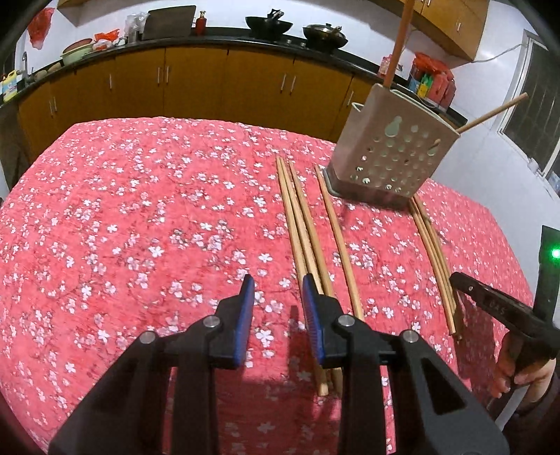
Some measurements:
[request] how far away is the point at (x=357, y=222) from the camera in this shot
Round it.
[reply] 23 centimeters
[request] Distance, the point at (x=225, y=350) to the point at (x=240, y=126)? Round it.
[reply] 33 centimeters
[request] Tell me the distance from the viewpoint to the point at (x=276, y=392). Round it.
[reply] 11 centimeters
[request] I want to know how far the point at (x=225, y=350) is from the camera. Round it.
[reply] 7 centimeters
[request] What's the distance to the point at (x=381, y=273) from the camera position? Round it.
[reply] 19 centimeters
[request] how far away is the point at (x=112, y=130) from the camera in this shot
Round it.
[reply] 25 centimeters
